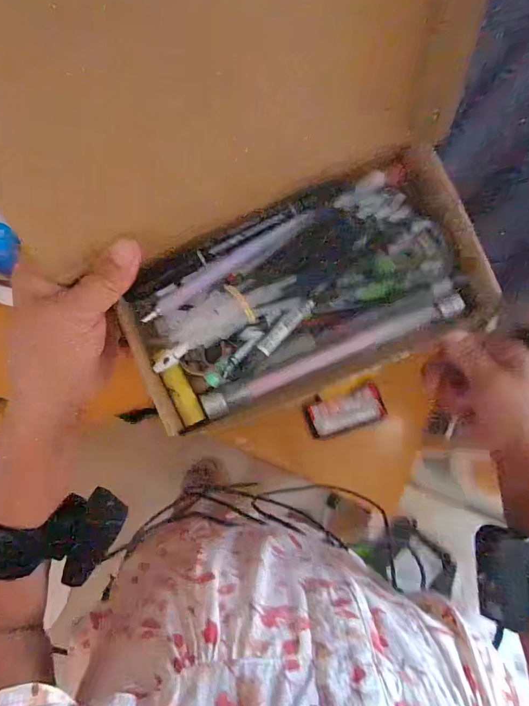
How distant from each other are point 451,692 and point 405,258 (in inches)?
9.26

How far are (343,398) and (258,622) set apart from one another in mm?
571

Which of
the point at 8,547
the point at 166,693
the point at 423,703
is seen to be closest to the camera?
the point at 166,693

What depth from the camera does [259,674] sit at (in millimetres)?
209

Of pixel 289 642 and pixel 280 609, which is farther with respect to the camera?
pixel 280 609

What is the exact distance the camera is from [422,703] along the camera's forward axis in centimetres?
21.6

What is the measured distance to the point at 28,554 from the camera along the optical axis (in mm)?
249

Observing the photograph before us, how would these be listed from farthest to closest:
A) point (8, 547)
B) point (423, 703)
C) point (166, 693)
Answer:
point (8, 547)
point (423, 703)
point (166, 693)

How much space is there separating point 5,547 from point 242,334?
200 millimetres

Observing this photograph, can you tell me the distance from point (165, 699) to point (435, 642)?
0.537 ft

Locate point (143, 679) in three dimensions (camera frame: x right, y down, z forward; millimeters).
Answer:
(-66, 176, 208)

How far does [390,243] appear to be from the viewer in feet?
0.817

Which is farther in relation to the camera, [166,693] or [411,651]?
[411,651]

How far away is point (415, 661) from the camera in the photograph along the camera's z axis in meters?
0.239

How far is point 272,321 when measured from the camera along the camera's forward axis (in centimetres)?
24.2

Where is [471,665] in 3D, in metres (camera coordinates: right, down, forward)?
(0.116, 0.180, 0.248)

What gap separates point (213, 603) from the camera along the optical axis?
24.5 centimetres

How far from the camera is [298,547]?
356mm

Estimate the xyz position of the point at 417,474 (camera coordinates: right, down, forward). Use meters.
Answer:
(0.330, 0.277, 0.973)

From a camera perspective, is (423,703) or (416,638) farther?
(416,638)

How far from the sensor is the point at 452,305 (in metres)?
0.255

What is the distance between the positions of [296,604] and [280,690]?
0.062 metres

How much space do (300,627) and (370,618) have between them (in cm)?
4.8
